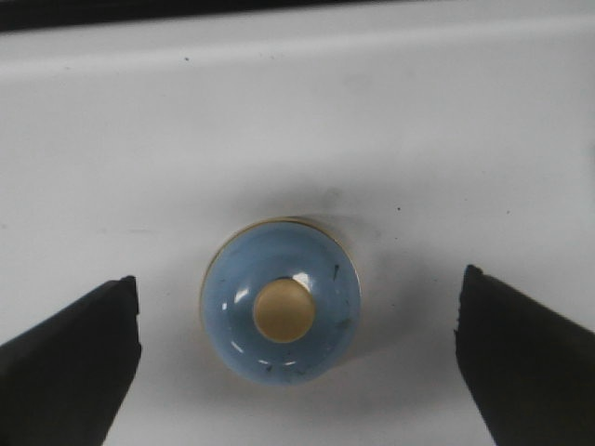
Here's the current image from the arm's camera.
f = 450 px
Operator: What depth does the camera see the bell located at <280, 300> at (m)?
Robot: 0.152
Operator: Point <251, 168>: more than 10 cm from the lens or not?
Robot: yes
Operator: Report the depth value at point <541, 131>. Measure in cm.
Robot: 20.6
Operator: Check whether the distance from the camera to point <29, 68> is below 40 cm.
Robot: yes
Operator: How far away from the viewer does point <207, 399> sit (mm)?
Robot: 185
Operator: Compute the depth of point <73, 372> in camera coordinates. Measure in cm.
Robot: 7.8
